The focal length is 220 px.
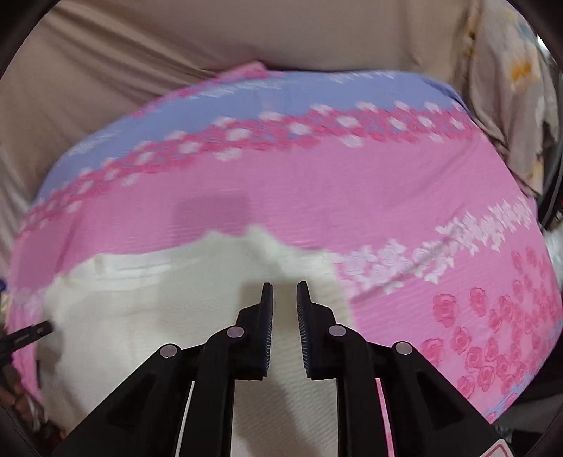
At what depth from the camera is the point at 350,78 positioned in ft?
1.263

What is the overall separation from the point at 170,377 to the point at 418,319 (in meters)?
0.208

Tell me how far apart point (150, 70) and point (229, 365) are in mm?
667

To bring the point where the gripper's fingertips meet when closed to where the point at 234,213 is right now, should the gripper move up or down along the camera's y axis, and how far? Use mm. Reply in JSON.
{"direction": "up", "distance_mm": 62}

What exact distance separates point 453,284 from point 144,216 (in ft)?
1.332

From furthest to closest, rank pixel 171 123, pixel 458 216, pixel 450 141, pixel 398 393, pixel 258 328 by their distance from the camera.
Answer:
pixel 171 123
pixel 450 141
pixel 458 216
pixel 258 328
pixel 398 393

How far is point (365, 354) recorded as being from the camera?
0.209 ft

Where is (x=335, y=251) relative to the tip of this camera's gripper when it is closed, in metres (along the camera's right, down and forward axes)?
(0.054, -0.020, 0.085)

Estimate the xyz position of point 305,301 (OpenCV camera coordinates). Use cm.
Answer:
(1.2, 3.2, 10.1)

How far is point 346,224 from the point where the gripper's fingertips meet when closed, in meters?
0.130

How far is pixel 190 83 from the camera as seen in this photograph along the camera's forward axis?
465 millimetres

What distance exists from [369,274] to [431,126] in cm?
34.8

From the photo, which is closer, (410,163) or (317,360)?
(317,360)

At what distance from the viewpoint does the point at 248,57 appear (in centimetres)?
40.6

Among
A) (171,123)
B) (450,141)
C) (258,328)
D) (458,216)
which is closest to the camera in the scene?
(258,328)

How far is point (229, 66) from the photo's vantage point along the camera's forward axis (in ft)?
1.424

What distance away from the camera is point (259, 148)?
11.95 inches

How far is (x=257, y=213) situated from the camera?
24.9cm

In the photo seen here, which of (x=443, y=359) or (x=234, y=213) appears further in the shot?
(x=234, y=213)

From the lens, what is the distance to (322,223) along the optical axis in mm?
231

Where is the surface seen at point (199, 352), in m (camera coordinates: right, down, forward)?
(-0.032, 0.046, 0.072)

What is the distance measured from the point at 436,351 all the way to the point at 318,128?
13.43 inches

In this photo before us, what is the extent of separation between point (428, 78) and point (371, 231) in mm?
474

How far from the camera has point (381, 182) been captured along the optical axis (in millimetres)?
252

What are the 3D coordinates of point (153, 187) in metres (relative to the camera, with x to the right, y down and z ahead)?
(-0.201, -0.075, 0.297)

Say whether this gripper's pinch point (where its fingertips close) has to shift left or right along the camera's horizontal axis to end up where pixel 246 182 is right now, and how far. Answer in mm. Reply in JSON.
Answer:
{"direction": "left", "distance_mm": 46}

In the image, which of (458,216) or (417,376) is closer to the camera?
(417,376)
